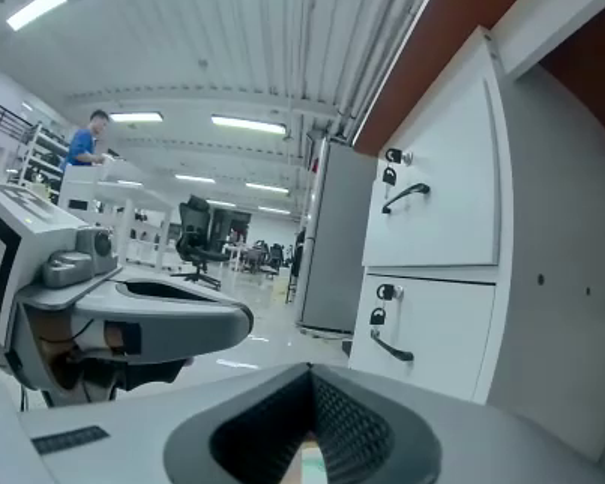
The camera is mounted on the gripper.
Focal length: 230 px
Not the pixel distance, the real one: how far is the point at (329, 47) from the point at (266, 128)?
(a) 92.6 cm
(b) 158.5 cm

b

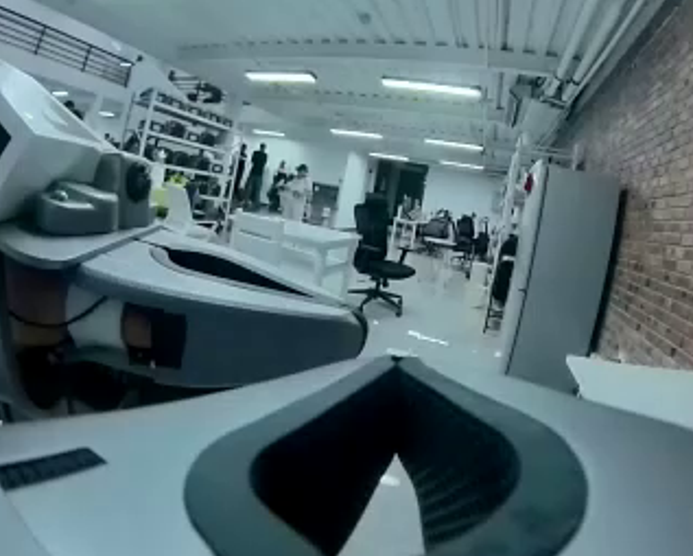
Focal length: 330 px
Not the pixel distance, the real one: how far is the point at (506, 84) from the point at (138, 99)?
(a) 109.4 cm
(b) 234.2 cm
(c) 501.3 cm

c

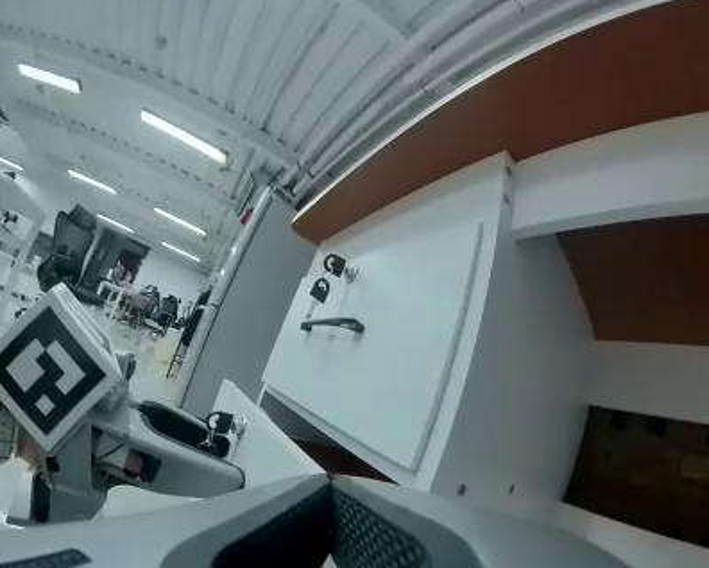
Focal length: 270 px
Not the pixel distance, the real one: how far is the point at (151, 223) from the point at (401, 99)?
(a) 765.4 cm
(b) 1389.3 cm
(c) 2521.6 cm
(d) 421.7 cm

d

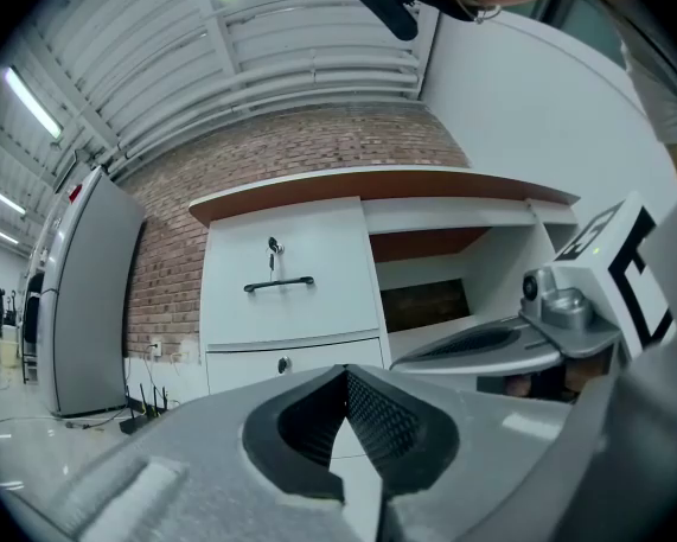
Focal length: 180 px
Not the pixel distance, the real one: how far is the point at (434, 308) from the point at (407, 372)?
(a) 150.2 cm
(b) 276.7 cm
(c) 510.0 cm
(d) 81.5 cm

d

